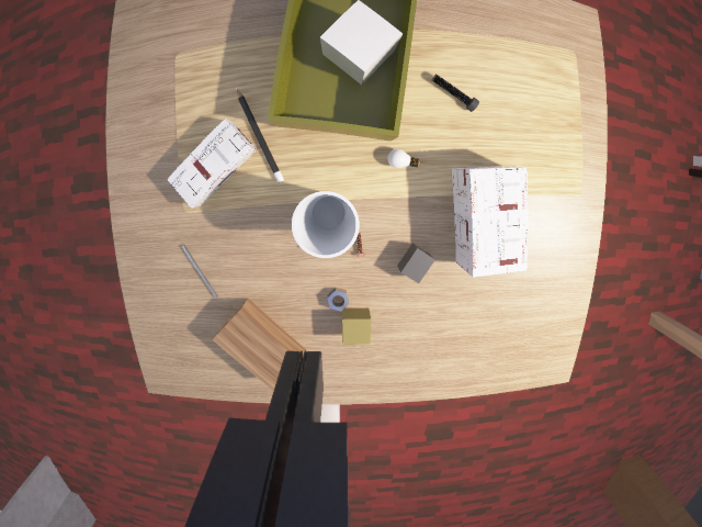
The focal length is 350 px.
(1) Report the depth value at the bolt near x=360, y=246.
Solution: About 0.438 meters.
(2) Report the depth value at the bulb near x=402, y=159.
Solution: About 0.394 meters.
(3) Report the depth value at the point at x=567, y=361.
Solution: About 0.508 meters.
(4) Report the depth value at the cup near x=325, y=224.
Solution: About 0.431 meters.
